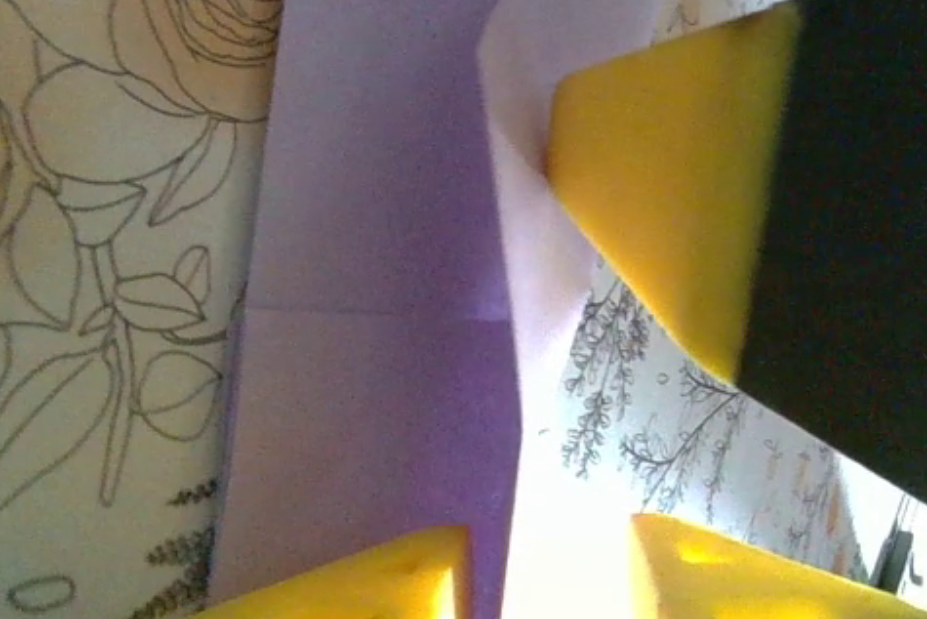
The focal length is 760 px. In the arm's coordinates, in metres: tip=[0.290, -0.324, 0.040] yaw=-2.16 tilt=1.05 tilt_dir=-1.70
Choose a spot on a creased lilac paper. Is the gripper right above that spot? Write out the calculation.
Creased lilac paper: pixel (375, 100)
Spot straight below the gripper: (417, 520)
Error right in the image: about -0.008 m
Error up in the image: about 0.056 m
Image right, in the arm's axes = (cos(yaw), sin(yaw)) = (cos(-2.16), sin(-2.16)) = (-0.556, -0.831)
Image up, in the arm's axes = (-sin(yaw), cos(yaw)) = (0.831, -0.556)
Move = error right * image right + error up * image up = -0.008 * (-0.556, -0.831) + 0.056 * (0.831, -0.556) = (0.051, -0.024) m
New position = tip + move = (0.290, -0.324) + (0.051, -0.024) = (0.341, -0.348) m
Distance to move = sqrt(0.051^2 + (-0.024)^2) = 0.056 m
Lined up (within 0.02 m)? 0.056 >= 0.02, so no
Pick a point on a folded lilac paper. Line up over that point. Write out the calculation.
Folded lilac paper: pixel (375, 198)
Spot straight below the gripper: (417, 520)
Error right in the image: about -0.008 m
Error up in the image: about 0.044 m
Image right, in the arm's axes = (cos(yaw), sin(yaw)) = (cos(-2.16), sin(-2.16)) = (-0.556, -0.831)
Image up, in the arm's axes = (-sin(yaw), cos(yaw)) = (0.831, -0.556)
Move = error right * image right + error up * image up = -0.008 * (-0.556, -0.831) + 0.044 * (0.831, -0.556) = (0.041, -0.018) m
New position = tip + move = (0.290, -0.324) + (0.041, -0.018) = (0.331, -0.342) m
Distance to move = sqrt(0.041^2 + (-0.018)^2) = 0.045 m
Lined up to begin with (within 0.02 m)? 0.045 >= 0.02, so no
